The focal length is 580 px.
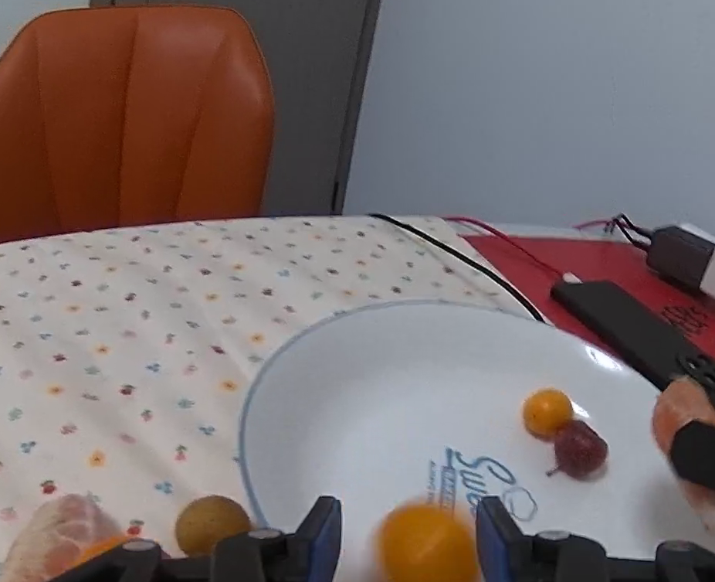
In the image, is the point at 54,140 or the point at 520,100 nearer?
the point at 54,140

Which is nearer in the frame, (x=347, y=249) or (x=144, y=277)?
(x=144, y=277)

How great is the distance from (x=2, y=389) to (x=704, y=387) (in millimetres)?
425

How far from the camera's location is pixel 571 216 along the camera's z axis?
103.5 cm

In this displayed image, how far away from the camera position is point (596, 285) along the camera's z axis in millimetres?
443

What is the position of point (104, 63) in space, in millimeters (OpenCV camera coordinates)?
(-399, -366, 792)

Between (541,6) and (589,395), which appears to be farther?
(541,6)

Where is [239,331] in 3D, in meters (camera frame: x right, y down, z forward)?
(-0.068, 0.022, 0.325)

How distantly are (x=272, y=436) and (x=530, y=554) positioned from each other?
133 millimetres

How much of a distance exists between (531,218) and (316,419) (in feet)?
3.273

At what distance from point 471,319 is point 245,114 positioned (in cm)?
61.1

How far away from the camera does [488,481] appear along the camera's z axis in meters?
0.240

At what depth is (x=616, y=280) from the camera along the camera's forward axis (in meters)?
0.488

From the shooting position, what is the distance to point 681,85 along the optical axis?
769mm

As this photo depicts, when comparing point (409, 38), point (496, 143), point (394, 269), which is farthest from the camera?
point (409, 38)

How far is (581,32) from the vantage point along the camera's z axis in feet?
3.144

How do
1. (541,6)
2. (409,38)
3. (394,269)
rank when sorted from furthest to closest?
1. (409,38)
2. (541,6)
3. (394,269)

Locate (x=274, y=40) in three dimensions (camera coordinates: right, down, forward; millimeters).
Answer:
(-271, -793, 1682)

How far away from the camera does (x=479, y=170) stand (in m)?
1.303

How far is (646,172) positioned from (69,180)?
0.930 m

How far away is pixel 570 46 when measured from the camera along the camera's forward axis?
99.1cm

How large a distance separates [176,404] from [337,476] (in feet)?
0.294

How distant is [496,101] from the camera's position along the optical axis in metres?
1.222
